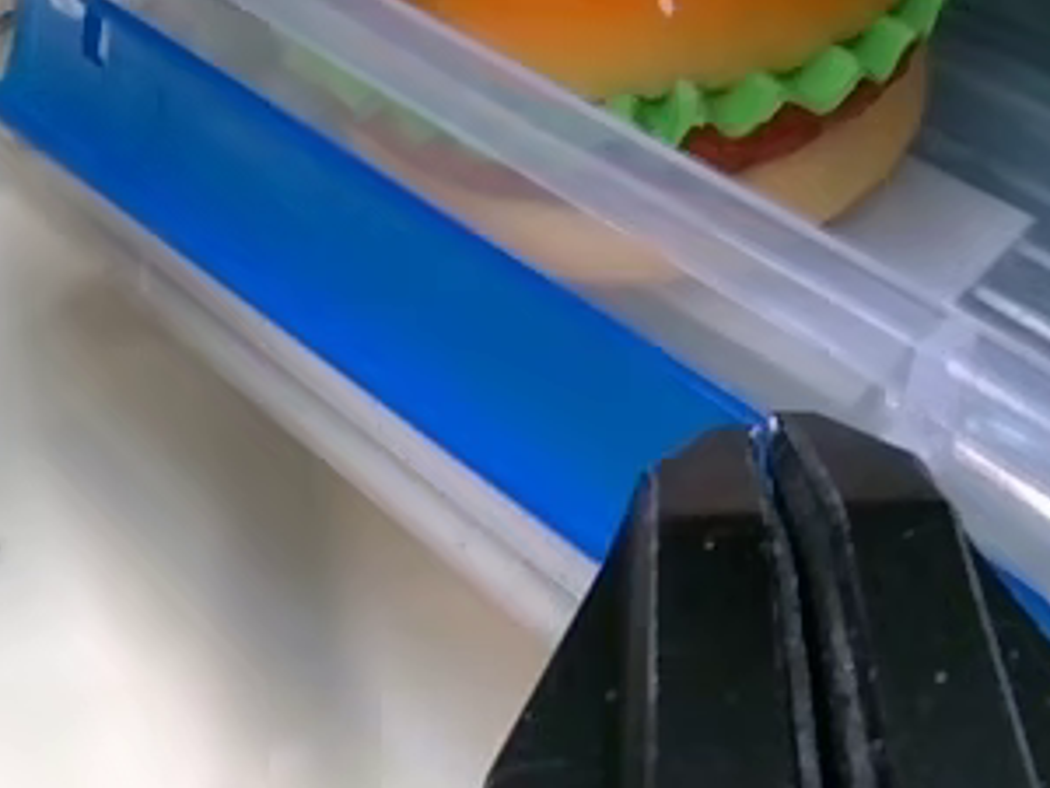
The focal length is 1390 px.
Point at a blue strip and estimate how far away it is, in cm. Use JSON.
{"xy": [544, 394], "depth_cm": 14.4}
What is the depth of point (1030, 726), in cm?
6.5
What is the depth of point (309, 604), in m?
0.21
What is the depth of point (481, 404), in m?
0.15
